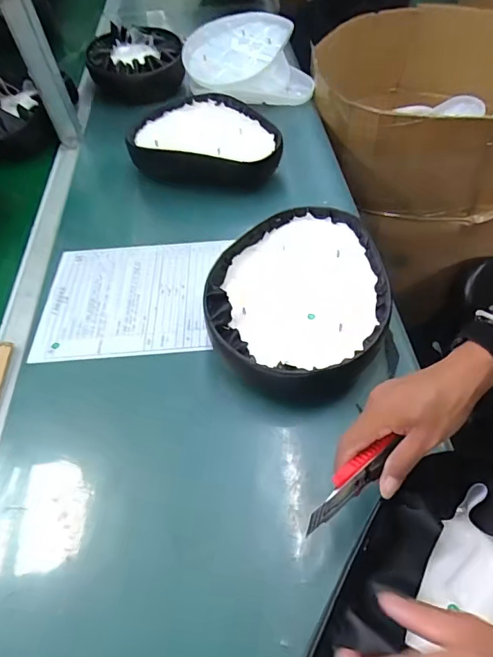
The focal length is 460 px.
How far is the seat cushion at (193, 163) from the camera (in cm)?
83.5
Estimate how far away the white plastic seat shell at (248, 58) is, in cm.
101.2
